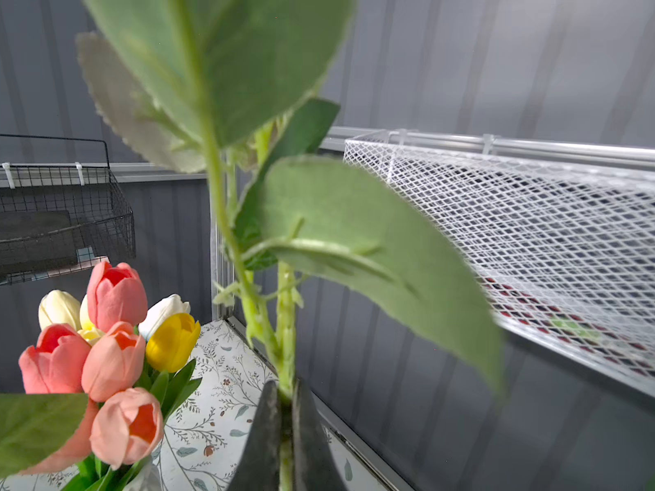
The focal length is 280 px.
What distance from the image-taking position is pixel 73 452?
0.134 m

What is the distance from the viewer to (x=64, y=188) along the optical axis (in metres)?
0.416

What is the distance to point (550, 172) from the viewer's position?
0.798 feet

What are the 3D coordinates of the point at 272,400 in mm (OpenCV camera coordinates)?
(-17, 43, 81)

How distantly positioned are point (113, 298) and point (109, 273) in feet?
0.056

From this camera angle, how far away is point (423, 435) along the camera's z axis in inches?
16.60

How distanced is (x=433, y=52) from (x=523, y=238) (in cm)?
21.3

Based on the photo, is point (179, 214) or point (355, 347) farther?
point (179, 214)

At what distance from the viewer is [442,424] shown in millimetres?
396

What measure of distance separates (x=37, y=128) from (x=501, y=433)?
0.761 meters

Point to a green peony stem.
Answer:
[285, 331]

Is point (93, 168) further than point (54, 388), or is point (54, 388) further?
point (93, 168)

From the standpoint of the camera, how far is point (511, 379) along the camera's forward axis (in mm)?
332

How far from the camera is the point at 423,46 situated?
12.94 inches

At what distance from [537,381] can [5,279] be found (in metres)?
0.634

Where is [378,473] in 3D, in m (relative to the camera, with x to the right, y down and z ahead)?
(0.076, 0.332, 0.451)

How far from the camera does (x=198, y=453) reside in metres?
0.414

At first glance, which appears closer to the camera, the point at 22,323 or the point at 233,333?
the point at 22,323
